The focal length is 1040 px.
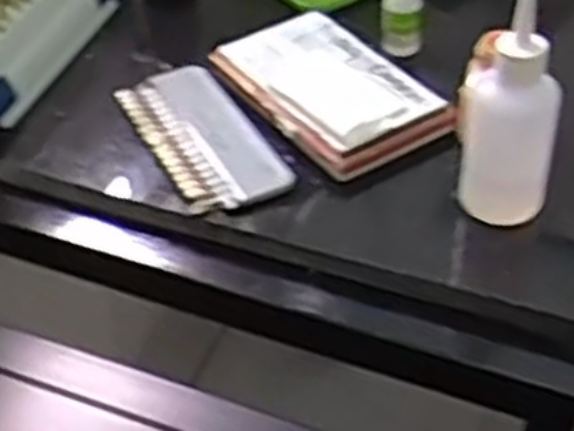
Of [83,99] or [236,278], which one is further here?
[83,99]

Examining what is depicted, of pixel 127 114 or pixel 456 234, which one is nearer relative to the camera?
pixel 456 234

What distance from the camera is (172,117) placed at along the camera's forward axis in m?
0.689

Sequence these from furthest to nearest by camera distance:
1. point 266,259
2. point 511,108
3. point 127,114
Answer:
point 127,114 → point 266,259 → point 511,108

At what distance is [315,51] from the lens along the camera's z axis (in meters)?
0.721

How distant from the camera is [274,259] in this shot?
24.65 inches

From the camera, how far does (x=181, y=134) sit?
674 millimetres

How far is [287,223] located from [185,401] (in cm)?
12.0

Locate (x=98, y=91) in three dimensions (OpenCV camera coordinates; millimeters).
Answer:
(-135, -88, 732)

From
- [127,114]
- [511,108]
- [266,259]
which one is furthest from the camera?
[127,114]

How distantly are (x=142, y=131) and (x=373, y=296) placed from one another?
0.641 feet

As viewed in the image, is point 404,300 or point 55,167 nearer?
point 404,300

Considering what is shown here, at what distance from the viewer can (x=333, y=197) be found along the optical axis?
645 mm

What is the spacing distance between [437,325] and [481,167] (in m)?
0.095

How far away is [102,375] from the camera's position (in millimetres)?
625

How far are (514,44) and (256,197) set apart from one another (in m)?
0.179

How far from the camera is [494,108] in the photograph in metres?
0.570

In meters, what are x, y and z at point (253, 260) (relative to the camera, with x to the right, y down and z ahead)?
(-0.021, 0.027, 0.633)

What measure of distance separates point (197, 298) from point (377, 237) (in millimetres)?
114

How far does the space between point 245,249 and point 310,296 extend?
48 millimetres

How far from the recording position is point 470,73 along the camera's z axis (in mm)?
653

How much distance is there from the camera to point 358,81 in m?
0.690

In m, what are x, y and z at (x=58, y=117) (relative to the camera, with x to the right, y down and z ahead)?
(-0.159, -0.068, 0.713)
